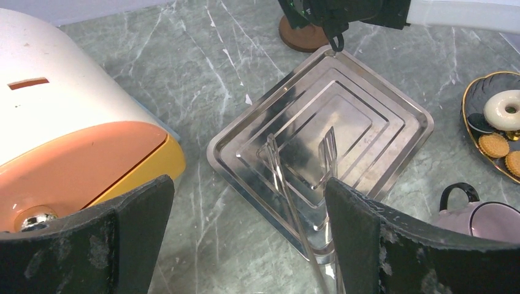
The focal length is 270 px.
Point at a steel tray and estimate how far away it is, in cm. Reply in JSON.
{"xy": [405, 110], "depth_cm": 49.0}
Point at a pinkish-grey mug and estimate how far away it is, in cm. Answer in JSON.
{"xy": [484, 220], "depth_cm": 35.6}
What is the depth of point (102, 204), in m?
0.098
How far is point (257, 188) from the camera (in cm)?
41.2
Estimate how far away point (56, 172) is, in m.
0.173
